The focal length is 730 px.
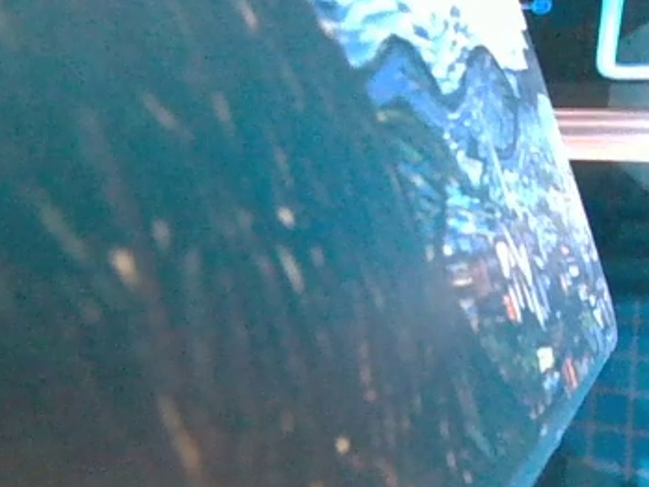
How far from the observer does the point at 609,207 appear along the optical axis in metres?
0.80

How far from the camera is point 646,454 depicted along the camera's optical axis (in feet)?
2.19

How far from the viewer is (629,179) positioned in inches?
31.84

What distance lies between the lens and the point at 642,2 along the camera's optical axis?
0.69 m

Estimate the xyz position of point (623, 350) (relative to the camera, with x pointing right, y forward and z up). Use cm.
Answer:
(29.6, 72.2, -10.7)

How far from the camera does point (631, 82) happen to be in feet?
2.53

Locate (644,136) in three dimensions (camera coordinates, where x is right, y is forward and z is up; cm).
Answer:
(34.5, 80.6, 11.4)

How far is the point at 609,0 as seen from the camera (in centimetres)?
68.9

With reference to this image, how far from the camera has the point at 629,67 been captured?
0.76 m

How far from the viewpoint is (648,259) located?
76.1cm

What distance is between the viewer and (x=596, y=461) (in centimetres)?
67.7
